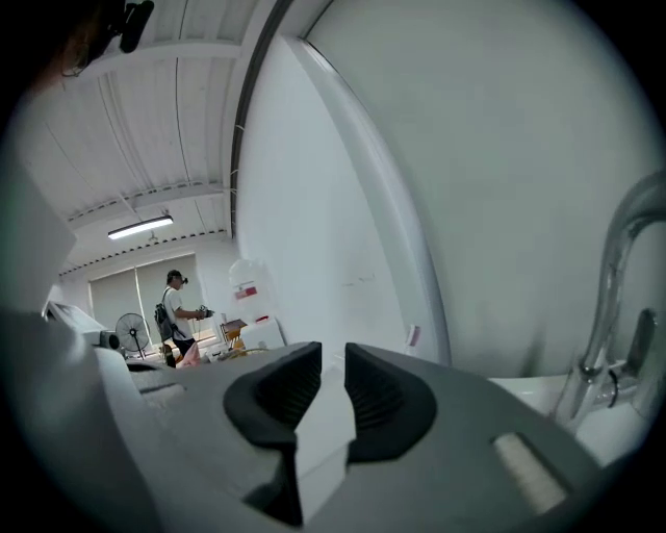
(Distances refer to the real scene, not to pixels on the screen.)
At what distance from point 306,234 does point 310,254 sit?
6.3cm

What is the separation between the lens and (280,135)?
0.521 m

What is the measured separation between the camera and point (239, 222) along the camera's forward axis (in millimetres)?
2113

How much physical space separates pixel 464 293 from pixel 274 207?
30.53 inches

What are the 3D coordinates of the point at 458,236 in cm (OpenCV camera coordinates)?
(24.3, -5.4, 26.3)

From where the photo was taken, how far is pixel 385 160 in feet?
1.062

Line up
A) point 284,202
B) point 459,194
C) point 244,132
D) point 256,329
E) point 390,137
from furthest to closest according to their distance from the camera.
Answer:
1. point 244,132
2. point 256,329
3. point 284,202
4. point 390,137
5. point 459,194

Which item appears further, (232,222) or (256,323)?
(232,222)

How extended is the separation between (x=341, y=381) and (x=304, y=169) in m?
0.596

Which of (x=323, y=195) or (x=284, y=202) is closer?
(x=323, y=195)

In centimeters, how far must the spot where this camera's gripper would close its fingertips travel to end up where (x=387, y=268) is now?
19.0

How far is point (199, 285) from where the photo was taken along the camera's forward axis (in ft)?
9.764

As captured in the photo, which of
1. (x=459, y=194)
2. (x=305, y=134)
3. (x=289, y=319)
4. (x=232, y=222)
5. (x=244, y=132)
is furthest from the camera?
(x=232, y=222)

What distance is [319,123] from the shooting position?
318 mm

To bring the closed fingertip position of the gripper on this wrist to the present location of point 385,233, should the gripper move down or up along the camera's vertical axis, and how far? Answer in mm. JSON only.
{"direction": "up", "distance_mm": 108}

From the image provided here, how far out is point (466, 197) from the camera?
233 mm

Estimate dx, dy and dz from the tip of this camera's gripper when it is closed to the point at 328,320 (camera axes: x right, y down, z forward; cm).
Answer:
(-1.5, 12.3, 37.4)

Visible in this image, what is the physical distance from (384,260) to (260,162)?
96.9 cm

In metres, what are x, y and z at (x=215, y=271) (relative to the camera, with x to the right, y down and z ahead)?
(-2.751, 0.158, 3.129)

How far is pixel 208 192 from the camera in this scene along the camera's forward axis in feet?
6.212

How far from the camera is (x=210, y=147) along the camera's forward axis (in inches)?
53.36

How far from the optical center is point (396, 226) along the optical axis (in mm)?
289

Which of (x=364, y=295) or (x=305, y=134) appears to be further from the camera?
(x=305, y=134)

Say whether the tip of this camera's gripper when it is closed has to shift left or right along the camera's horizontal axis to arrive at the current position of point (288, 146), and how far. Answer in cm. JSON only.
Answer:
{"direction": "left", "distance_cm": 15.9}

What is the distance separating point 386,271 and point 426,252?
0.399ft

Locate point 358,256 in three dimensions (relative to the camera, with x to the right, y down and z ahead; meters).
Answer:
(0.047, -0.016, 0.314)

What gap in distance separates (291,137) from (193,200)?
2541 mm
